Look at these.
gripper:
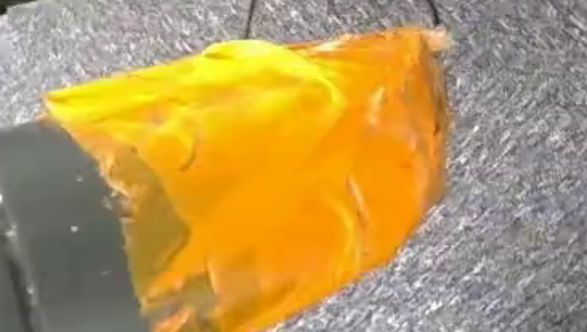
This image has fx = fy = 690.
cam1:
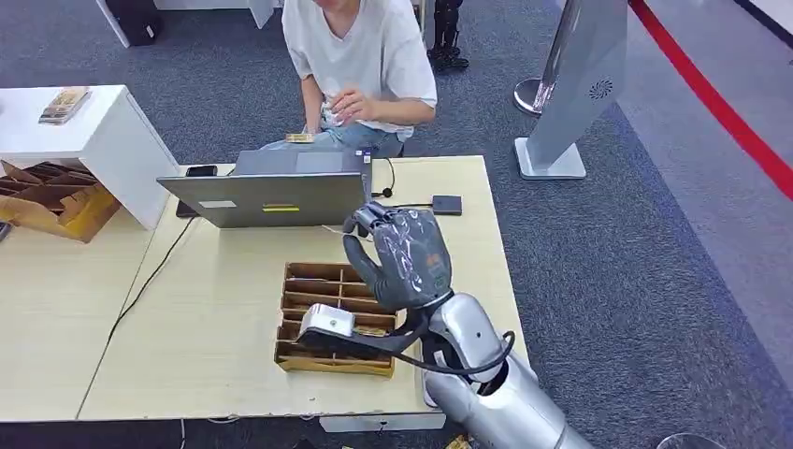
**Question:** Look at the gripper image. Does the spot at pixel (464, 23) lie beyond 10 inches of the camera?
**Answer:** yes

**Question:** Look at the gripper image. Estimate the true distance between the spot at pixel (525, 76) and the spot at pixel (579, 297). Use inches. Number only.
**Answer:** 7.3

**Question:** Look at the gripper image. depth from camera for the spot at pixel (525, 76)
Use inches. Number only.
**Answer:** 22.8

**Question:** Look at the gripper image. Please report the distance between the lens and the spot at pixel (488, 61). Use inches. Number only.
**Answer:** 23.5

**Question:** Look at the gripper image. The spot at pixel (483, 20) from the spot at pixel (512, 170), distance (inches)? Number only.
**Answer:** 5.3

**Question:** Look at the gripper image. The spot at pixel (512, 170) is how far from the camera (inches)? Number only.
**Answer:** 23.0

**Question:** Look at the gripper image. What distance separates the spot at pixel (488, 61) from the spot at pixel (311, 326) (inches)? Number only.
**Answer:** 12.1

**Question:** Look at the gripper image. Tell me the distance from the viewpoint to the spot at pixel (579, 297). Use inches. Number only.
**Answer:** 21.7

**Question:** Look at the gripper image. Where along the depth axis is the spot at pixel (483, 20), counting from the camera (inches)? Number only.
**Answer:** 23.6

